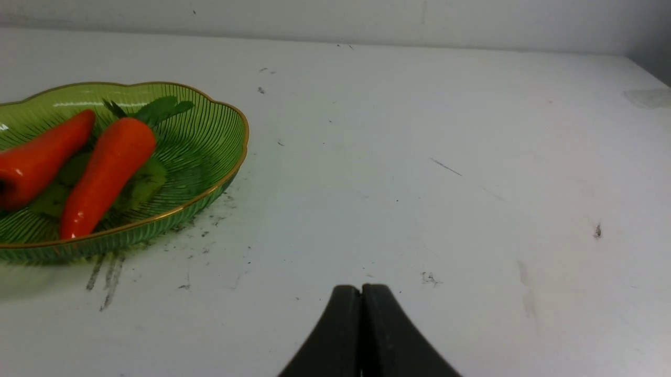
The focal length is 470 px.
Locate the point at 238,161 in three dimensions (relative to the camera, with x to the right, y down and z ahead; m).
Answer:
(-0.082, -0.028, 0.367)

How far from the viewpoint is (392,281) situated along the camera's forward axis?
324 millimetres

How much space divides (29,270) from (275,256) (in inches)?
6.39

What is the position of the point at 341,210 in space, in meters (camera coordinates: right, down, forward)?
(-0.003, 0.011, 0.386)

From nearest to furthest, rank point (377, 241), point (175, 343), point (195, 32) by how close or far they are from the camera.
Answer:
point (175, 343) → point (377, 241) → point (195, 32)

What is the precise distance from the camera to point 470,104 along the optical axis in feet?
1.86

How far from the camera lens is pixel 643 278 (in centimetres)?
33.9

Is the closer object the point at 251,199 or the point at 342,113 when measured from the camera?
the point at 251,199

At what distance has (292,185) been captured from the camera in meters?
0.41

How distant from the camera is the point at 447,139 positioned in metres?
0.50

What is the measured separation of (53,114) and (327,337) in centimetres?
45.7

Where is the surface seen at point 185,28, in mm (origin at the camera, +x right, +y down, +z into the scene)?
(-241, -255, 719)

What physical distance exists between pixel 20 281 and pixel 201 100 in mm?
221

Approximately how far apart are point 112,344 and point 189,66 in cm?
44.1

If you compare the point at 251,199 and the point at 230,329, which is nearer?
the point at 230,329

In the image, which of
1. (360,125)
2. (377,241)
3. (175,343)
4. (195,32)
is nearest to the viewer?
(175,343)

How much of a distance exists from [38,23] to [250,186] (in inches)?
21.59

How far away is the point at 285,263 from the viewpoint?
0.33 m

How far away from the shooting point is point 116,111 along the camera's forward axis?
0.46 metres

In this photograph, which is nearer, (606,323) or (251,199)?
(606,323)

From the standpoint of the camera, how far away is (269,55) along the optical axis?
0.67 metres

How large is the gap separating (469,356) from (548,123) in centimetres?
34.7

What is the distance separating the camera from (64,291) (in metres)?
0.30
